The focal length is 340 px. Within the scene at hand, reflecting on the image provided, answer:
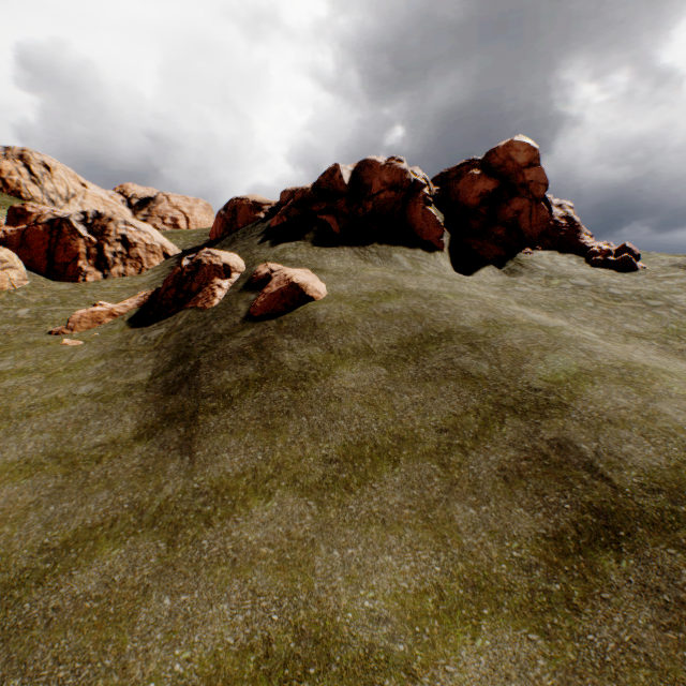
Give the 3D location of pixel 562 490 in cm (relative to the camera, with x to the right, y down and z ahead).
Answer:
(469, 315, 734)

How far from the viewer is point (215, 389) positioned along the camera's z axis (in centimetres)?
1045

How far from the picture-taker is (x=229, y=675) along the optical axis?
5.07 m

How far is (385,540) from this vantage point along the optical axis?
6820 millimetres

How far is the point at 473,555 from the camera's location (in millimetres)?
6598

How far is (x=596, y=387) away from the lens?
30.8 feet

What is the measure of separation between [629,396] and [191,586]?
36.7 feet

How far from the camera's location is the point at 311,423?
359 inches

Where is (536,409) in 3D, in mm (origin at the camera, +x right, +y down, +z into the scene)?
(5129, 1776, 9094)

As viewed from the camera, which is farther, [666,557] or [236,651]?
[666,557]

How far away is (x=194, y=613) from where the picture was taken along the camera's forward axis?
5.73 metres

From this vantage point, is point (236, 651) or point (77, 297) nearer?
point (236, 651)

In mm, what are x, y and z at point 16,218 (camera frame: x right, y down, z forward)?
(-26584, -10171, 27938)

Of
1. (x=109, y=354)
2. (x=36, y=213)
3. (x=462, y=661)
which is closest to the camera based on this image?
(x=462, y=661)

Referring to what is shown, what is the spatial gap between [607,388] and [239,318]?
12368 mm

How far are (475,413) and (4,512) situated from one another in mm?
11741

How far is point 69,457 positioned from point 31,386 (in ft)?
18.9

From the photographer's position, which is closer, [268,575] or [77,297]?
[268,575]

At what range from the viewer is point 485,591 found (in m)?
6.11

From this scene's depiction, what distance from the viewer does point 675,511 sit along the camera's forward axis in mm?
6648

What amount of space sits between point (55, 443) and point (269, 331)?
7.04 metres

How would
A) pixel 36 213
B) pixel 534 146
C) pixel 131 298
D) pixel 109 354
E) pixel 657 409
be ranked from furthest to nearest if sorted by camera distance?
pixel 36 213
pixel 534 146
pixel 131 298
pixel 109 354
pixel 657 409

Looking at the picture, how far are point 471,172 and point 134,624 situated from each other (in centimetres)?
2997
